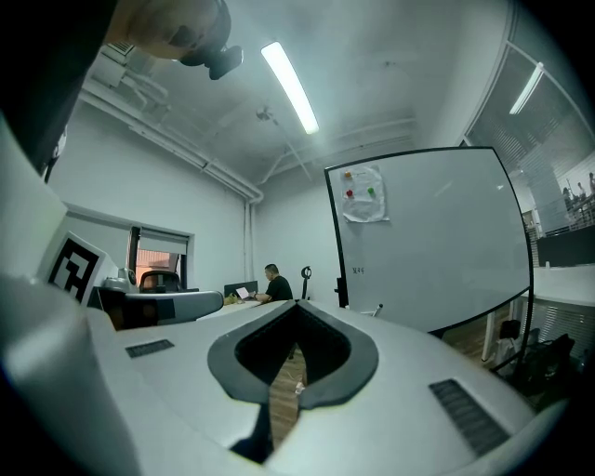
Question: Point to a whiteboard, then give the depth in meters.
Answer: (428, 243), 0.48 m

